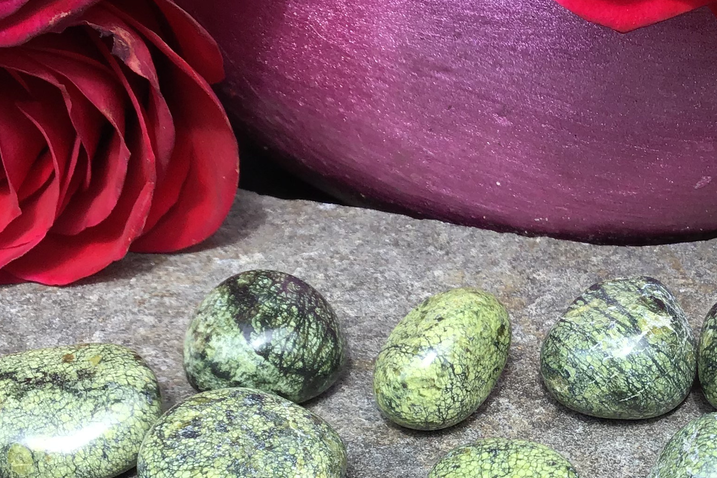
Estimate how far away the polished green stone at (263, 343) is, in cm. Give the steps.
Endpoints: (183, 345), (344, 345)
Physical size ≈ 2.5 cm
Size in pixels = 344 − 183 = 161 px
Focal length ≈ 1360 px
Distance from the camera = focal length × physical size ÷ size in pixels = 1360 × 2.5 ÷ 161 = 21.1 cm
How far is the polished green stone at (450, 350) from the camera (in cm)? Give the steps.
Endpoints: (442, 292), (442, 428)
Physical size ≈ 2.2 cm
Size in pixels = 428 − 292 = 136 px
Distance from the camera = focal length × physical size ÷ size in pixels = 1360 × 2.2 ÷ 136 = 22.0 cm
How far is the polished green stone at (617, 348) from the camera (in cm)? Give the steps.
Endpoints: (540, 350), (695, 349)
Physical size ≈ 2.4 cm
Size in pixels = √((695 − 540)² + (350 − 349)²) = 155 px
Distance from the camera = focal length × physical size ÷ size in pixels = 1360 × 2.4 ÷ 155 = 21.1 cm
